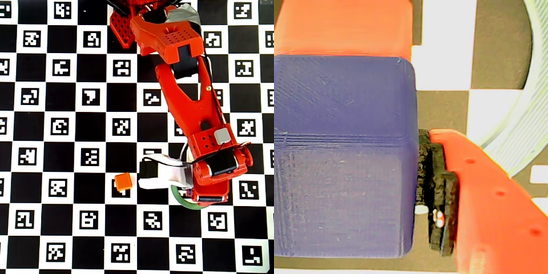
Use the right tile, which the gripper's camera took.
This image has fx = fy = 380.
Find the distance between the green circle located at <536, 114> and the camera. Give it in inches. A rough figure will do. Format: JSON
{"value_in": 3}
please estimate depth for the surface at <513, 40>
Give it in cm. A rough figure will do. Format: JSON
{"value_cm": 7}
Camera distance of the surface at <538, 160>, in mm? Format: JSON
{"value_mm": 81}
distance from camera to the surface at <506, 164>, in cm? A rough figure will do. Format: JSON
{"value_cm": 8}
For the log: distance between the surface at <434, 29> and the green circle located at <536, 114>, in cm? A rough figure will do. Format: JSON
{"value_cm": 3}
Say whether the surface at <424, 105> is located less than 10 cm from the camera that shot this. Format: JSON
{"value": true}
